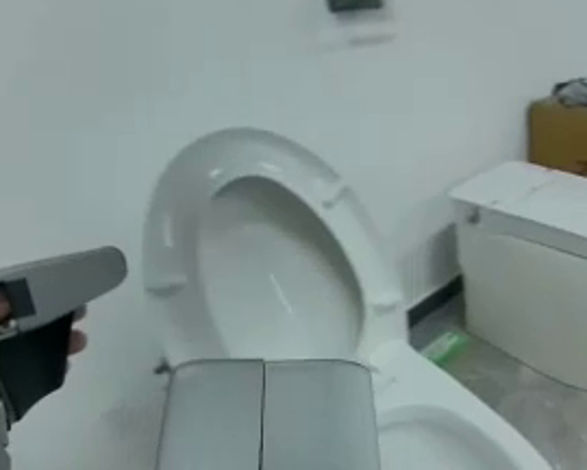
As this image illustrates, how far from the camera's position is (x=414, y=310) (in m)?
1.12

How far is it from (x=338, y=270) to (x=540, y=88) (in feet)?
4.56

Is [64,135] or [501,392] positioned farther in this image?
[501,392]

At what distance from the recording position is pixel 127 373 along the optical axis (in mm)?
682

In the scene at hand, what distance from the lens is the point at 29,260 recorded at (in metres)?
0.57

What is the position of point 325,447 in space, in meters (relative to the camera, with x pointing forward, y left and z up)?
(0.068, -0.008, -0.051)

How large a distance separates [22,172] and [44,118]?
111mm

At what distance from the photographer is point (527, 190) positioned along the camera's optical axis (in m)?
0.84

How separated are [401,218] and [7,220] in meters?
0.99

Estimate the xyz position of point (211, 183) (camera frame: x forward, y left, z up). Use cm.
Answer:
(39.3, 9.4, 6.2)

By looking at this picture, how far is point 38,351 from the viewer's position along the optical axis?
0.17m

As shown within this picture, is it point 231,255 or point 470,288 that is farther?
point 470,288

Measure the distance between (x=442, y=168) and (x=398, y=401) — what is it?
2.616 ft

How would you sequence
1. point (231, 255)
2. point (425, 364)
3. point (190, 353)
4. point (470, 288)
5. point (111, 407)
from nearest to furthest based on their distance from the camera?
point (190, 353) < point (231, 255) < point (425, 364) < point (111, 407) < point (470, 288)

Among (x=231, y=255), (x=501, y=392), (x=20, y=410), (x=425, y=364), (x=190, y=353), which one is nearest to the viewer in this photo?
(x=20, y=410)

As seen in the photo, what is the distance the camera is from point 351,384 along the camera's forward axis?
8.0cm

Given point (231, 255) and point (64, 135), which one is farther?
point (64, 135)

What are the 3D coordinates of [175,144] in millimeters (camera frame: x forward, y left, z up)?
(674, 237, 192)

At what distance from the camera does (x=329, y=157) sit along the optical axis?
841mm

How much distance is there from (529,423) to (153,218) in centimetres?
100.0

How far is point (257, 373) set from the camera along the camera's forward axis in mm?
81

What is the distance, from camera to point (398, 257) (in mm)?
1028

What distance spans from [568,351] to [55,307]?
1.07 meters
